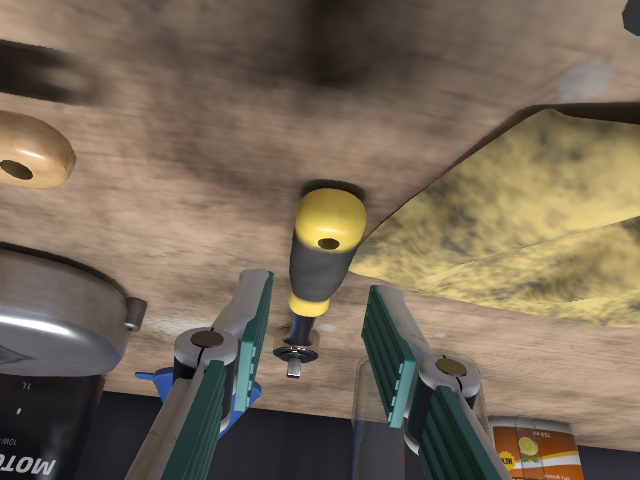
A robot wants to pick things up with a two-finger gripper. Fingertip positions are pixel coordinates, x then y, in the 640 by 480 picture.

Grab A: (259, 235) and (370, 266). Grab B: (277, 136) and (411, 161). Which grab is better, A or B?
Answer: A

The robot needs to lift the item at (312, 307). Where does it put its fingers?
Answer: [[269, 245], [368, 258]]

